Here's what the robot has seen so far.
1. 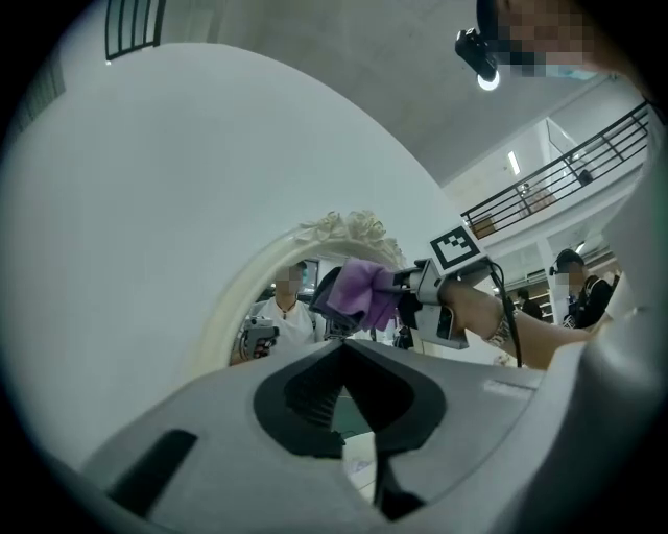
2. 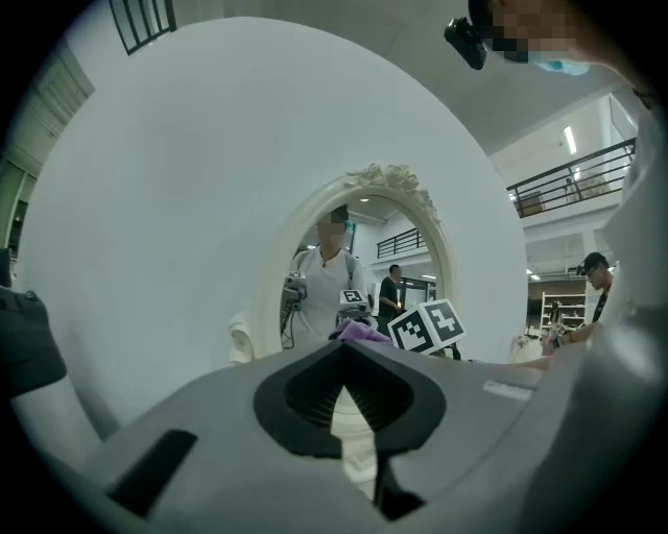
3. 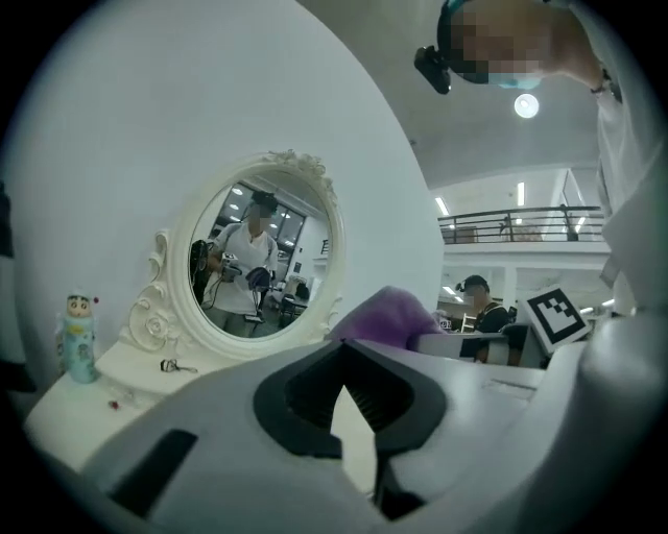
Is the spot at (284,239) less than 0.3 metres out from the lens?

No

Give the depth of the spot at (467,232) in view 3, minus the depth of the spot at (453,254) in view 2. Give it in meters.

2.820 metres

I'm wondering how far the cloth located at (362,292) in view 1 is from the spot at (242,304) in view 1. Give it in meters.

Approximately 0.201 metres

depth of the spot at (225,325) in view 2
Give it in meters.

Approximately 0.240 metres

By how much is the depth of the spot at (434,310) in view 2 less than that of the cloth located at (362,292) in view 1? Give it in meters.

0.102 metres

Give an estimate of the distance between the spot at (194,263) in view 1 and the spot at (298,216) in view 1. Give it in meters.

Approximately 0.193 metres

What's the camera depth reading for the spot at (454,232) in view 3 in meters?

Approximately 3.466 metres

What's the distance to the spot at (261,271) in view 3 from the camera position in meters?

Approximately 0.483 metres

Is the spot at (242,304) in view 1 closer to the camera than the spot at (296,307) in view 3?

Yes

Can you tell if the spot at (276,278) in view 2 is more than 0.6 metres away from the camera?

No

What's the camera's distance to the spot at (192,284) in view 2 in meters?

Approximately 0.227 metres

